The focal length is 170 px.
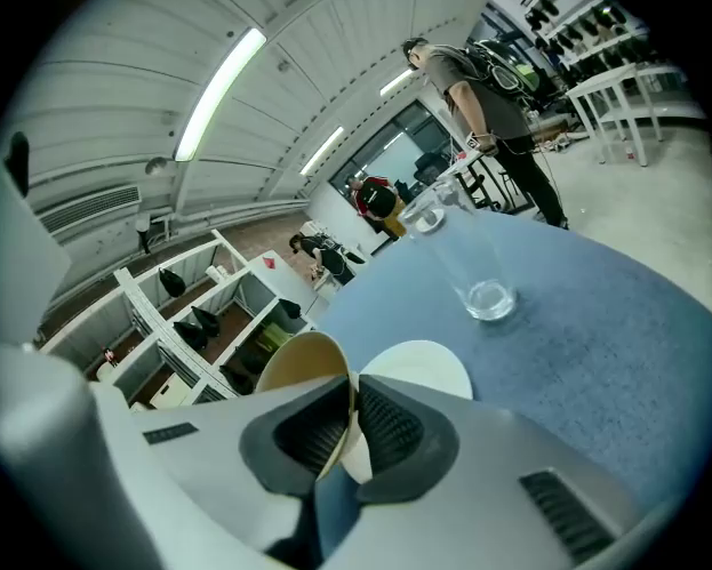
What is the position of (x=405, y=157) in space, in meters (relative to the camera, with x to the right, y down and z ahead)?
(1.274, -3.339, 3.808)

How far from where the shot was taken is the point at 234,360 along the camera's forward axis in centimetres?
136.7

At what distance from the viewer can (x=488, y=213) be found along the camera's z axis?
0.941 feet

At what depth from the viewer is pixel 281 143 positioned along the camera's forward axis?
2264 millimetres

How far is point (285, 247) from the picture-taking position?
10.580ft

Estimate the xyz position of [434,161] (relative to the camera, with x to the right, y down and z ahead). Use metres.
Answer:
(1.035, -1.629, 1.875)

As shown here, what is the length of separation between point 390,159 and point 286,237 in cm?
330.8

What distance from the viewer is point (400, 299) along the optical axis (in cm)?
32.4

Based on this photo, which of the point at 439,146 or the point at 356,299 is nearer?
the point at 356,299

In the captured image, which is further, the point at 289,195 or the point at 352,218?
the point at 352,218

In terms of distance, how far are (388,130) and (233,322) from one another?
209.37 inches

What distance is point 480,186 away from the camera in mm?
1227

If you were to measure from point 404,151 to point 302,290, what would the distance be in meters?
4.384

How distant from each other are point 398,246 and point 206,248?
5.512 feet

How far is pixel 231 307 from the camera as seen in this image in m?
1.750

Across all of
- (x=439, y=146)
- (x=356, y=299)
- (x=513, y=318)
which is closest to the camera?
(x=513, y=318)

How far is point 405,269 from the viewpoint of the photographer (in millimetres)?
412

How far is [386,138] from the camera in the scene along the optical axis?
3.679 m

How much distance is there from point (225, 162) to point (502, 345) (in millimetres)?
2997

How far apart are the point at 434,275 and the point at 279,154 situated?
11.492 ft

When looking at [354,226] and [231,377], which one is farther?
[354,226]

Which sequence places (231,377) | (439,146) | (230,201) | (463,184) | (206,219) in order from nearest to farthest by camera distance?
(231,377)
(463,184)
(206,219)
(230,201)
(439,146)

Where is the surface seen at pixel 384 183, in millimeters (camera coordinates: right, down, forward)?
(456, -1630, 2511)
